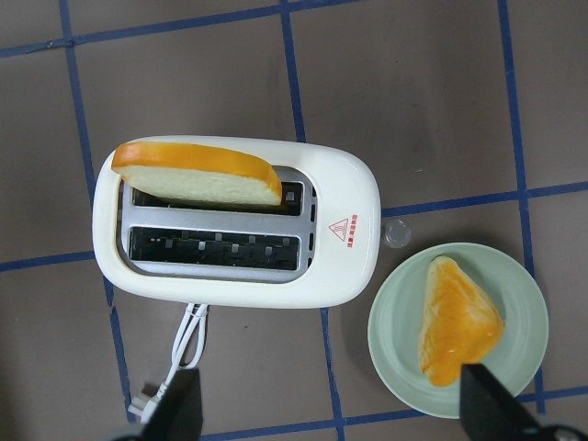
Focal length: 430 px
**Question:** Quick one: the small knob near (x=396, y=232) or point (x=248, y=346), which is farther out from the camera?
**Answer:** Point (x=248, y=346).

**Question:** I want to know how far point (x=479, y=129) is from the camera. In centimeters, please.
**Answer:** 48 cm.

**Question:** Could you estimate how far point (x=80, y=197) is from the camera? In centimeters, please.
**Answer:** 49 cm.

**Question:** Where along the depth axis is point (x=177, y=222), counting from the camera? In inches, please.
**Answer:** 13 in.

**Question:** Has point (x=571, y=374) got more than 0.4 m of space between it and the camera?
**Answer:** Yes.

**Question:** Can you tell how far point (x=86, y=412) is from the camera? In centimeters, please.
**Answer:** 51 cm.

